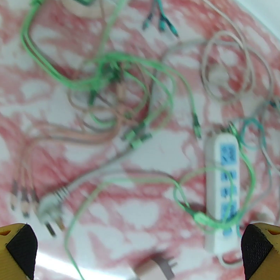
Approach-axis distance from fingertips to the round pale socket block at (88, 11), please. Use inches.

About 11 in along the axis.

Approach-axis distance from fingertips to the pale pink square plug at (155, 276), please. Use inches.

About 3 in along the axis.

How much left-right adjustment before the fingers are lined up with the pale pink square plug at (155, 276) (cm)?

For the pale pink square plug at (155, 276): 3 cm to the right.

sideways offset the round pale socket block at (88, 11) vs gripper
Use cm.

Just about 5 cm to the left.

